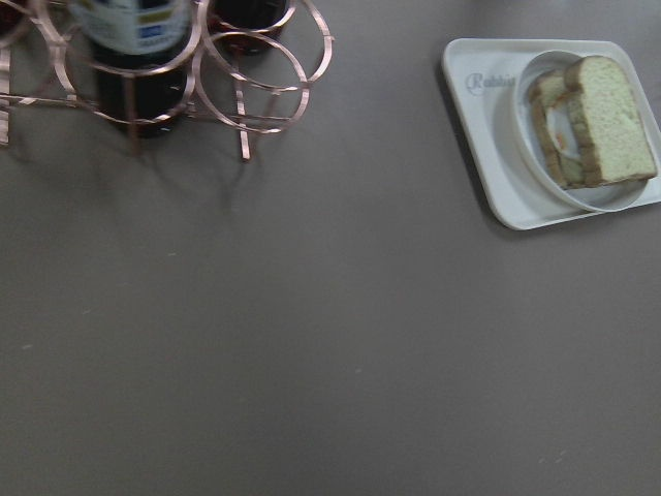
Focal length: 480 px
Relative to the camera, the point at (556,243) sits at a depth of 0.518 m.
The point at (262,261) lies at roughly 0.399 m from the camera.
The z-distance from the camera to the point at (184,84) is 0.353 m.
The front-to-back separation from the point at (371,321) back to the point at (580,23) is 0.211 m.
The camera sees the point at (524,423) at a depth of 0.447 m.
